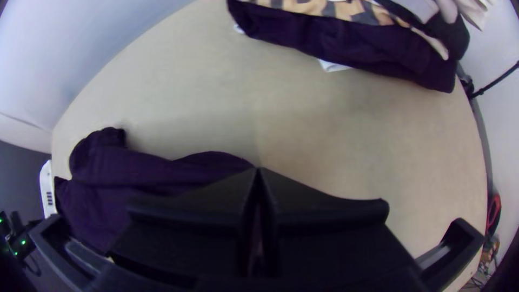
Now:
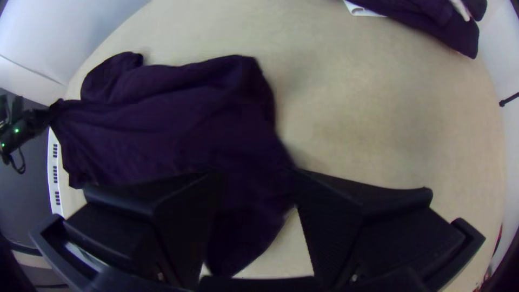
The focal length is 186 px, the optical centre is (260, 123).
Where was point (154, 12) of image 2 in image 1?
[126, 65]
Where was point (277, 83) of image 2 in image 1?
[258, 155]
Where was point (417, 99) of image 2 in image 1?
[388, 150]
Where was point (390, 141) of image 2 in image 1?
[362, 193]
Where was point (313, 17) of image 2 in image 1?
[286, 78]
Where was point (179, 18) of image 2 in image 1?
[152, 77]
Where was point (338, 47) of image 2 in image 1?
[312, 112]
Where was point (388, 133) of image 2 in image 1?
[361, 187]
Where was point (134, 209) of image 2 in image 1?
on the gripper
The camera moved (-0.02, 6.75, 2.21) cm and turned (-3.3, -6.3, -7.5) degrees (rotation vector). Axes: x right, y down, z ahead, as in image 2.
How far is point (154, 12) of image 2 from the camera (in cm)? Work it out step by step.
In image 1: (126, 65)
Lens distortion: too large to triangulate
Depth by eye ≈ 30.5 cm
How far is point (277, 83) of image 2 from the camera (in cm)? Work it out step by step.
In image 1: (258, 155)
Lens distortion: small
Corrected for the turn = (258, 155) rotated by (3.3, 6.3, 7.5) degrees = (275, 145)
Disparity in y = 145 − 83 = 62 px
Pixels from centre = 145 − 123 = 22 px
Depth = (focal length × move down − pixels from centre × move ahead) / disparity = (186 × 6.75 − 22 × 2.21) / 62 = (1255.5 − 48.62) / 62 = 1206.88 / 62 = 19.5 cm
